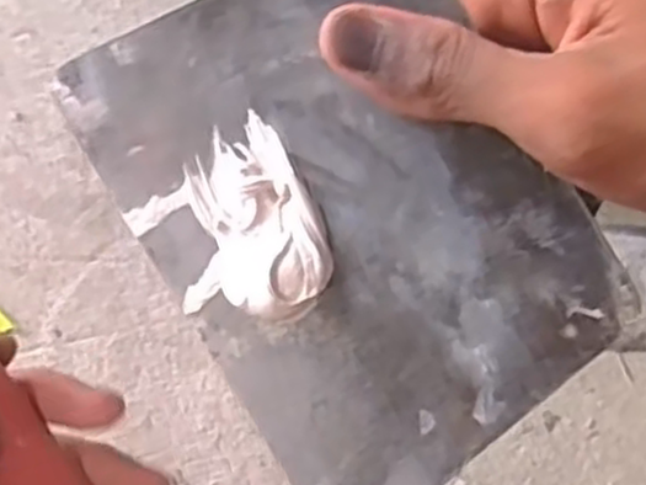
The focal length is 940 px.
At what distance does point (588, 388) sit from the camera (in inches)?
24.07

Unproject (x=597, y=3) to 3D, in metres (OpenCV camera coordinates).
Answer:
(0.058, -0.050, 0.200)

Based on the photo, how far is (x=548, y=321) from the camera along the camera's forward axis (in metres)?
0.220

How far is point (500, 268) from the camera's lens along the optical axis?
0.222 meters

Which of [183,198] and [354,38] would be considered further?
[183,198]

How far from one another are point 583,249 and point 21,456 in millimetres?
157

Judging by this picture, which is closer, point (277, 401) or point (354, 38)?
point (354, 38)

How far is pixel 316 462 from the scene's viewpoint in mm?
236

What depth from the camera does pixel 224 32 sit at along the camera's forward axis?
23.5 cm

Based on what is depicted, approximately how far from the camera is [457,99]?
0.677 feet

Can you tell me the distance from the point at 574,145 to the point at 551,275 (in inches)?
1.58

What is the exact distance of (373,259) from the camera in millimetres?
230

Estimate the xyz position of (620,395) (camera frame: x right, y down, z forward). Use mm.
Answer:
(197, 101, 610)

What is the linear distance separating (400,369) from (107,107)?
10.0cm

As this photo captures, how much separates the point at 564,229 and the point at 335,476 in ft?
0.275

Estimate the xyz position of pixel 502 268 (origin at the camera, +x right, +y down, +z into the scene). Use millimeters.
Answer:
(43, 6, 222)

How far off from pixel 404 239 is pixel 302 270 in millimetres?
26

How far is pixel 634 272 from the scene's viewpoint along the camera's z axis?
2.026 feet

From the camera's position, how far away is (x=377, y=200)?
22.8cm

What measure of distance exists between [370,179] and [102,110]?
0.072 m
